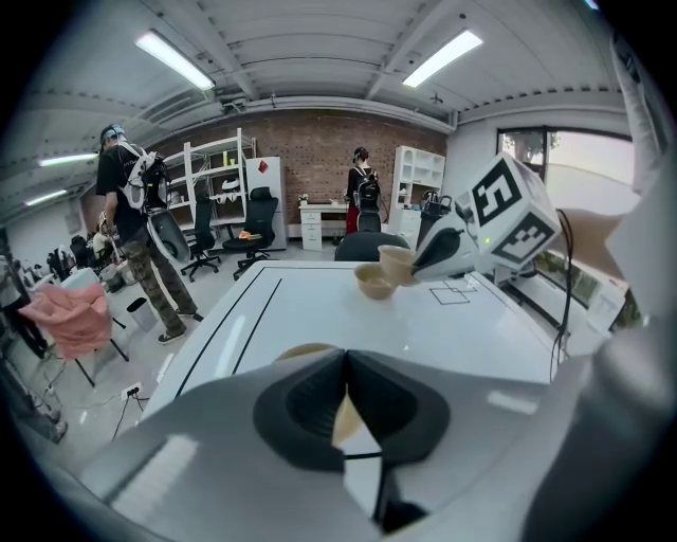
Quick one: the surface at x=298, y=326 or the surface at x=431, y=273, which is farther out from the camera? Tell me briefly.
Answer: The surface at x=298, y=326, by depth.
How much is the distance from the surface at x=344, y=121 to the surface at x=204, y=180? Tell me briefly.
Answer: It's about 2.81 meters.
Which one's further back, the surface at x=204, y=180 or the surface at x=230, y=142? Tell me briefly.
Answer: the surface at x=204, y=180
